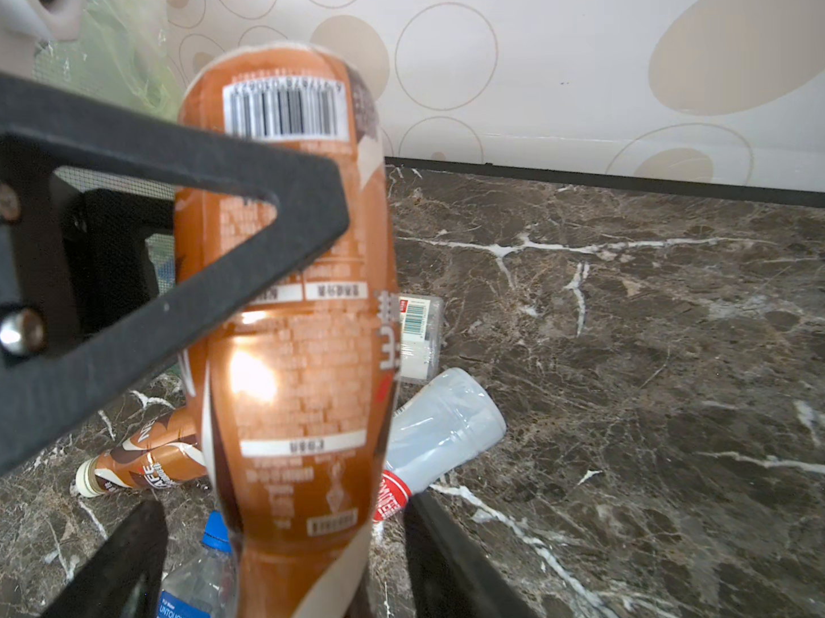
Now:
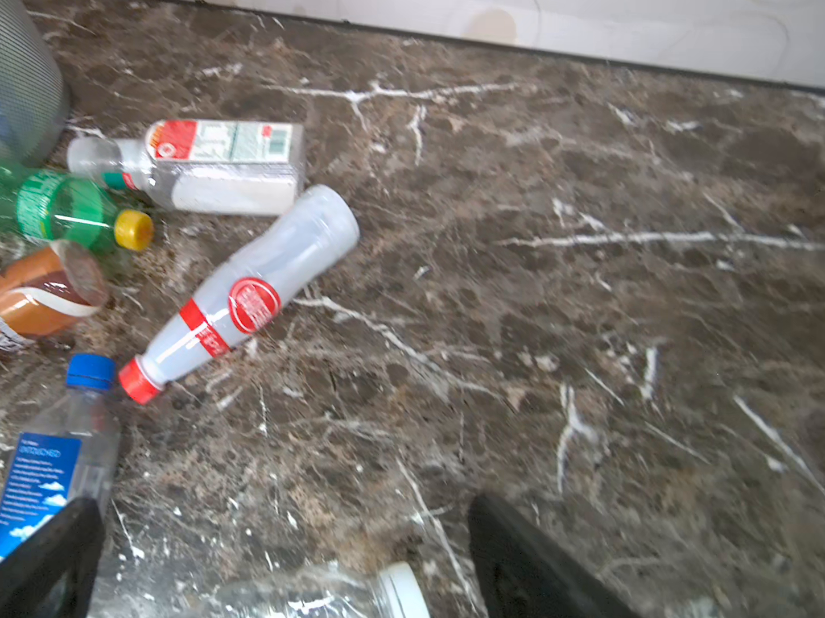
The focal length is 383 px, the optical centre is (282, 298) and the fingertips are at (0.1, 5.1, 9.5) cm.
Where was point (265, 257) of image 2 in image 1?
[396, 444]
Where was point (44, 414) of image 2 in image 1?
[182, 573]
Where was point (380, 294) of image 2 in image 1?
[533, 495]
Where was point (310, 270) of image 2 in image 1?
[447, 464]
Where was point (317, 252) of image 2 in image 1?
[454, 447]
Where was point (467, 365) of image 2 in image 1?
out of view
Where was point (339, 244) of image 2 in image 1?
[481, 440]
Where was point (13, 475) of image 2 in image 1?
out of view
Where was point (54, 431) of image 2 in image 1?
[188, 597]
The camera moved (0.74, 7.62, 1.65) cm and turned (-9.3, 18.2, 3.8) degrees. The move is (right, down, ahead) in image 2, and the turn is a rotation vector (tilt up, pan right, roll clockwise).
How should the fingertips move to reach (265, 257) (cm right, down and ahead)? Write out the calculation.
In image 1: (396, 444)
Lens distortion: small, but non-square pixels can throw off triangulation
Depth by eye ≈ 27.6 cm
Right of the camera ≈ -1.3 cm
Down from the camera ≈ -2.8 cm
Offset = (right, down, depth) − fingertips = (-1.3, -2.8, 27.6) − (0.1, 5.1, 9.5) = (-1.4, -7.9, 18.1) cm
Between the fingers? no
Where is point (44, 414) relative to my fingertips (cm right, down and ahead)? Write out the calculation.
In image 1: (182, 573)
Lens distortion: small, but non-square pixels can throw off triangulation
Depth by eye ≈ 24.9 cm
Right of the camera ≈ -15.5 cm
Down from the camera ≈ 7.0 cm
Offset = (right, down, depth) − fingertips = (-15.5, 7.0, 24.9) − (0.1, 5.1, 9.5) = (-15.6, 1.9, 15.4) cm
Between the fingers? no
